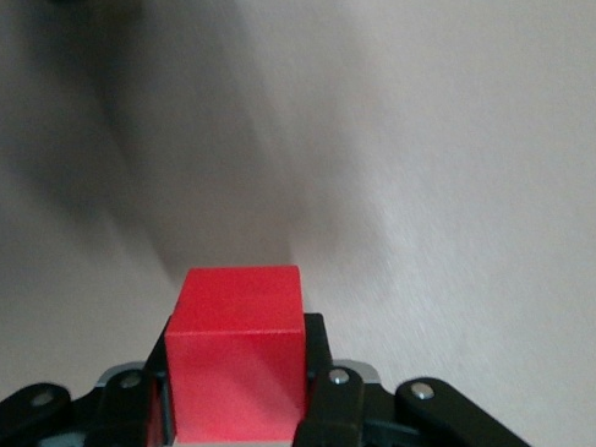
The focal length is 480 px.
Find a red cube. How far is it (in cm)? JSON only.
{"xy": [234, 334], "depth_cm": 11.7}
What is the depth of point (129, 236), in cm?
19.1
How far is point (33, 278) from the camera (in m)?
0.195
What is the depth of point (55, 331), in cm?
19.6
